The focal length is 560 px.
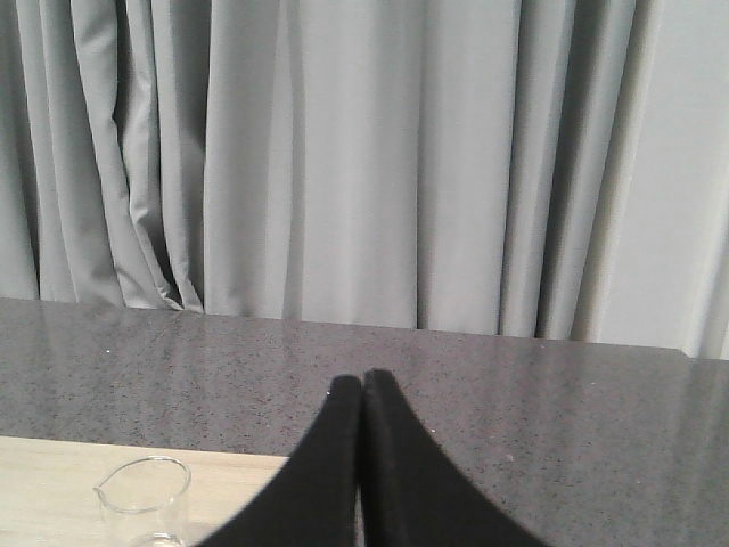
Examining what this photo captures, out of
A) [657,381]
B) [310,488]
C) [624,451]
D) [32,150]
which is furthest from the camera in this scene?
[32,150]

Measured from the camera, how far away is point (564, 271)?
738 mm

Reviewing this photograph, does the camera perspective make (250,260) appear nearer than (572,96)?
No

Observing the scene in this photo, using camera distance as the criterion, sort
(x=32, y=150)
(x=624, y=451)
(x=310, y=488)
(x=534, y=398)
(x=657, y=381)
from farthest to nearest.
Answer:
(x=32, y=150) > (x=657, y=381) > (x=534, y=398) > (x=624, y=451) > (x=310, y=488)

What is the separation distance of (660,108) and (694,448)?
0.387 m

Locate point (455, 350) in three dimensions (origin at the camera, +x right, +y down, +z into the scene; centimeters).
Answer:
(10.9, 11.2, 70.5)

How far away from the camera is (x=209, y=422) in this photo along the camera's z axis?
518mm

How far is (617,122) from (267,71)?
444mm

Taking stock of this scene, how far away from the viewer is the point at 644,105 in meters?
0.671

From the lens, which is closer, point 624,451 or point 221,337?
point 624,451

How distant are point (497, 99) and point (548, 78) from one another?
0.211ft

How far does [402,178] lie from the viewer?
0.713 metres

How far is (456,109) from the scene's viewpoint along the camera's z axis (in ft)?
2.289

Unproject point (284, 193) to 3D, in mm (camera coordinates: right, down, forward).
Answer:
(-113, -92, 747)

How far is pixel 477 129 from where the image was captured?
690 millimetres

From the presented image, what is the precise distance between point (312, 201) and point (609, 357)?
0.437 m

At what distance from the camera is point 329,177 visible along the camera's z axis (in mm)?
741

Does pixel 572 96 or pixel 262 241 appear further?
pixel 262 241

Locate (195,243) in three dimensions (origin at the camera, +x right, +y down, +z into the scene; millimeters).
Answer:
(-230, -24, 743)

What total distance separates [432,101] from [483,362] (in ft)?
1.087

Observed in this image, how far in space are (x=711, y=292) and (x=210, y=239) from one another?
644 millimetres

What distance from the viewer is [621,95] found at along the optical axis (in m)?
0.695

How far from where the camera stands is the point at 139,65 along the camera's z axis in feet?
2.199
